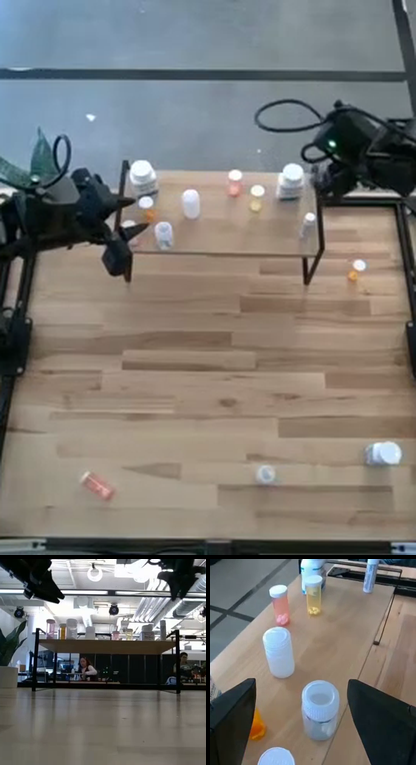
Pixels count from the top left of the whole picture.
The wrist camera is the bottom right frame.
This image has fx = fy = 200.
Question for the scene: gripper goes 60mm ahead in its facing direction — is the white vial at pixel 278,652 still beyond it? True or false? True
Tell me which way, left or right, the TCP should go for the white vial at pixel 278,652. left
